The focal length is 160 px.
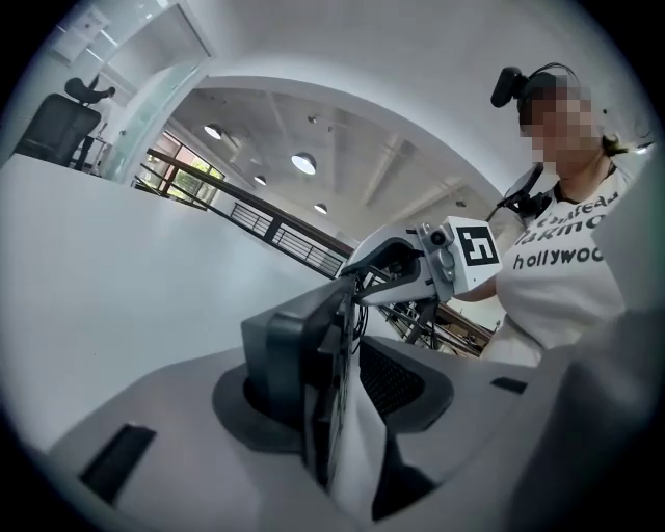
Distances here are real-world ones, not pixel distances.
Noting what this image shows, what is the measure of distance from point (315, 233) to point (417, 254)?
92.2cm

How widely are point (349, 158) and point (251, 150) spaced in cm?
307.9

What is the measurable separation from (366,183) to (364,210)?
157.3 centimetres

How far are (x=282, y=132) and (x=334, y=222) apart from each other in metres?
4.010

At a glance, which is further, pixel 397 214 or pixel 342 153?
pixel 397 214

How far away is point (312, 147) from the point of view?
396.1cm

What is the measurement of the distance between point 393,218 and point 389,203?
1.042 meters

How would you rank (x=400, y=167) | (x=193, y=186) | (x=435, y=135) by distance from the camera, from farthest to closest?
(x=193, y=186) → (x=400, y=167) → (x=435, y=135)

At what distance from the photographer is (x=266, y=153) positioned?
192.91 inches

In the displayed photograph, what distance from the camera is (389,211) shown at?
6049mm

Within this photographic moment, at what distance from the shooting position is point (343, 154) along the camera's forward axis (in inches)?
153.40

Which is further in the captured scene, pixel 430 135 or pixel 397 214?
pixel 397 214

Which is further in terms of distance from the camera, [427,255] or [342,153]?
[342,153]

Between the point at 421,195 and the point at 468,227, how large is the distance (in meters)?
4.999

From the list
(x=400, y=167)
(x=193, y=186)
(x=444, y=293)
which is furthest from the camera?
(x=193, y=186)

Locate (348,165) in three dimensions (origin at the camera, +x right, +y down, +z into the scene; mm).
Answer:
(538, -3029, 4340)

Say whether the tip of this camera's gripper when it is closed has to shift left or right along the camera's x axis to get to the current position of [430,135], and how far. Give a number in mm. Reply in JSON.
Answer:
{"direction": "right", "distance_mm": 810}

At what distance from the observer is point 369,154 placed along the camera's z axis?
3481 mm

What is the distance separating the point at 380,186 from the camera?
4683 mm

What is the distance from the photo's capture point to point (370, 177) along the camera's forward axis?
4428 millimetres

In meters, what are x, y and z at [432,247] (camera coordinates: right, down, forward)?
(0.122, -0.020, 0.169)

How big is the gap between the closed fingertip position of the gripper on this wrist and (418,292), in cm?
10.4

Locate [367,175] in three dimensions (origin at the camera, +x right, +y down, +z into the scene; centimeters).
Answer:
(111.1, -275.0, 438.6)

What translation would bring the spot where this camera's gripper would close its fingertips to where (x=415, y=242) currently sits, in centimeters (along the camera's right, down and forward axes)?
(9.5, -8.1, 7.0)

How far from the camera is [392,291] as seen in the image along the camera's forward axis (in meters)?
0.157

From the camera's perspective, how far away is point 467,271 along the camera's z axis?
0.460 ft
